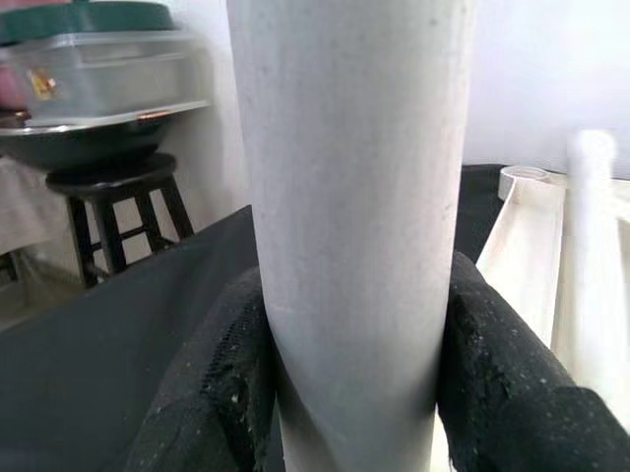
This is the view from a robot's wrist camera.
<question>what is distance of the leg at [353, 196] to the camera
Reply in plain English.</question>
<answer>Depth: 54 mm.</answer>
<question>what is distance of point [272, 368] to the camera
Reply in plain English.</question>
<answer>Depth: 74 mm.</answer>
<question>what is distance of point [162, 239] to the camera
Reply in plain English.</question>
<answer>Depth: 968 mm.</answer>
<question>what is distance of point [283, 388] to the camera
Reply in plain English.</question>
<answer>Depth: 74 mm.</answer>
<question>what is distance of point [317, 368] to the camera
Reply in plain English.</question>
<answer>Depth: 65 mm.</answer>
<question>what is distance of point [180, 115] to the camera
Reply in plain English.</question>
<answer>Depth: 984 mm.</answer>
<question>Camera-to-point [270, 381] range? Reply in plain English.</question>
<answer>73 mm, roughly.</answer>
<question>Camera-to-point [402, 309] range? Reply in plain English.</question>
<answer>That's 60 mm.</answer>
